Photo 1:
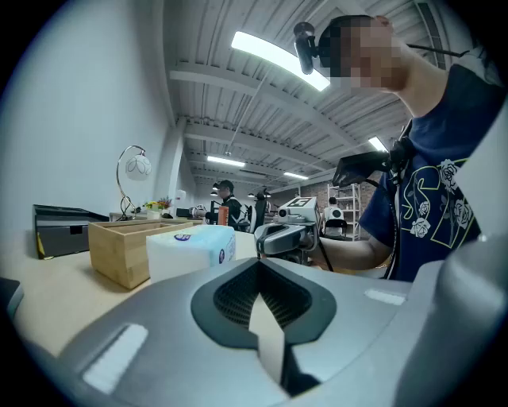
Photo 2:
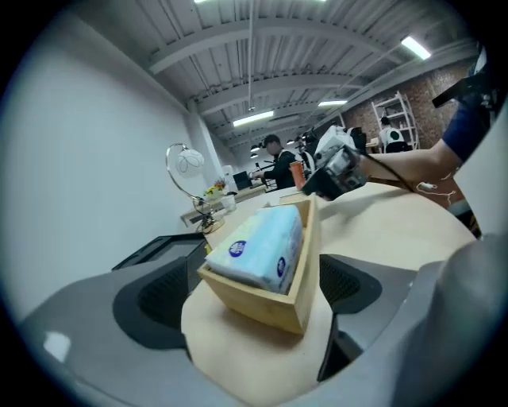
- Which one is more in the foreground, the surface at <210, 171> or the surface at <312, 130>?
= surface at <312, 130>
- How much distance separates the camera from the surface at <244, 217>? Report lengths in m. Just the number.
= 0.52
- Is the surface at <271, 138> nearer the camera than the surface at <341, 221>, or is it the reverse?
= surface at <341, 221>
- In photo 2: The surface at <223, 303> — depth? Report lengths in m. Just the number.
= 0.15
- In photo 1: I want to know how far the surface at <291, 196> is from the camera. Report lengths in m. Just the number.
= 5.04
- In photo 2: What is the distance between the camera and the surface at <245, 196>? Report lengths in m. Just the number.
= 1.23
